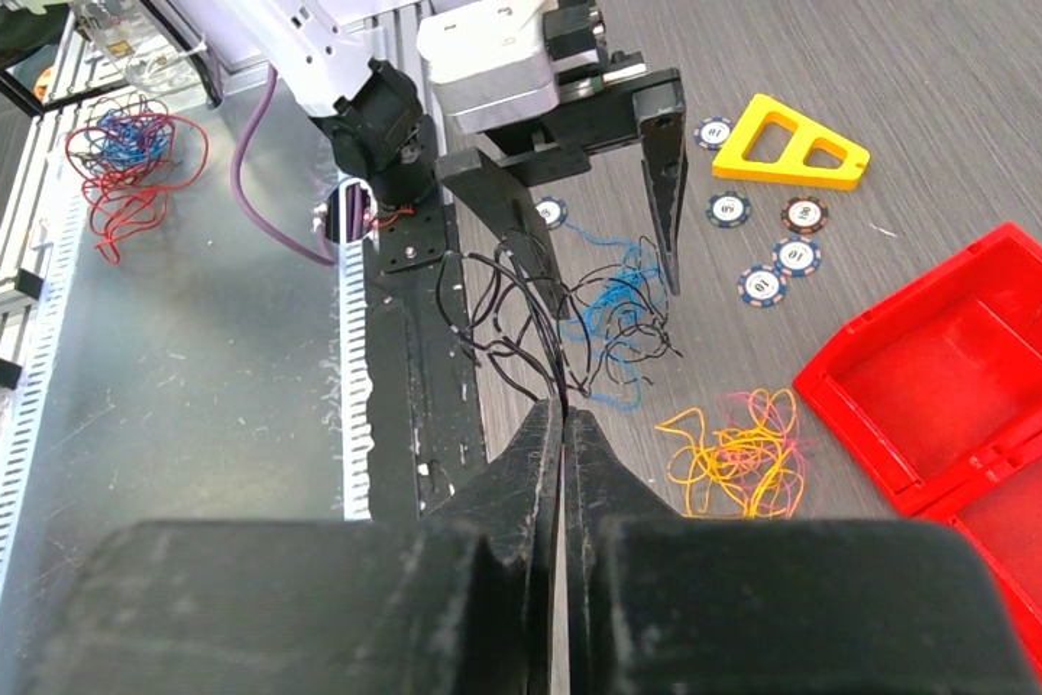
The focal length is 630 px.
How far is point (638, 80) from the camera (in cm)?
26.5
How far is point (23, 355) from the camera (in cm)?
67.9
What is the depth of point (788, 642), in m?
0.031
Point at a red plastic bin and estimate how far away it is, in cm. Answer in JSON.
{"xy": [987, 348], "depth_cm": 47.5}
